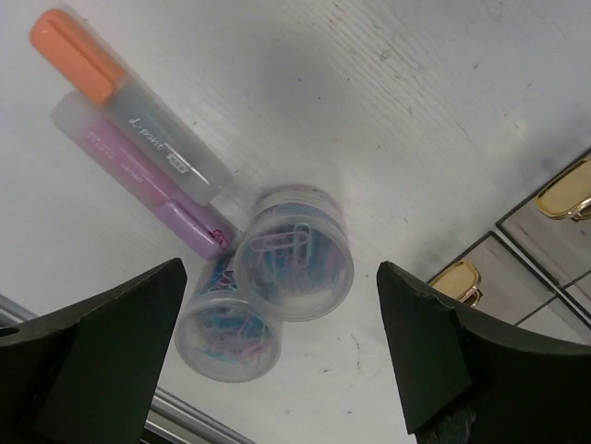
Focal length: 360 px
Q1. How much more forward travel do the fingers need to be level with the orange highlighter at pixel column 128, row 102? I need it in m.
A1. 0.083 metres

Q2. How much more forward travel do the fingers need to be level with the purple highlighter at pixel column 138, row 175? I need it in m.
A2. 0.067 metres

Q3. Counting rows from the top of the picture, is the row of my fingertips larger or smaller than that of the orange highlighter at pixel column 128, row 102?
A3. larger

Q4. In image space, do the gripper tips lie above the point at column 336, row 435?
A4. yes

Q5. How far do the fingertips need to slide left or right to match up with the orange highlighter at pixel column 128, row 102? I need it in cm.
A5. 8.0 centimetres to the left

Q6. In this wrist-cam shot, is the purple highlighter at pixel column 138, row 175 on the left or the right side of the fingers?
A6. left

